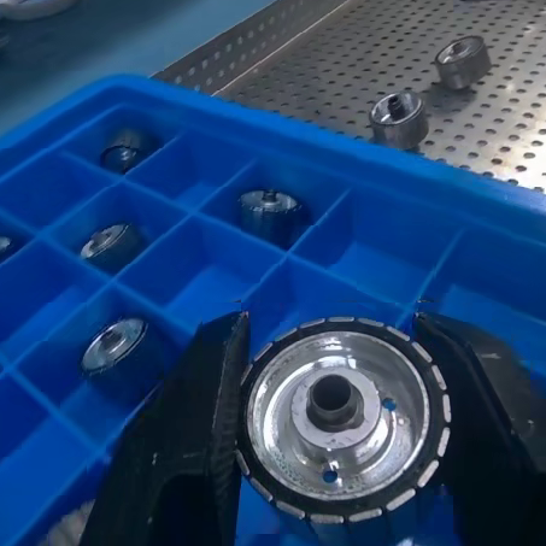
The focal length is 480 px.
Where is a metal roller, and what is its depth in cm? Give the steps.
Pixel: (345, 433)
Edge pixels: (317, 540), (366, 319)
Size in pixels = √((366 − 317)² + (540 − 319)²) = 226 px
Actual size ≈ 4.0 cm
Distance = focal length × actual size / size in pixels = 480 × 4.0 / 226 = 8.5 cm
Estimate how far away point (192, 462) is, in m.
0.061
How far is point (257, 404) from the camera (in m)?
0.088
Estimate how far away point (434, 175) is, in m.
0.193
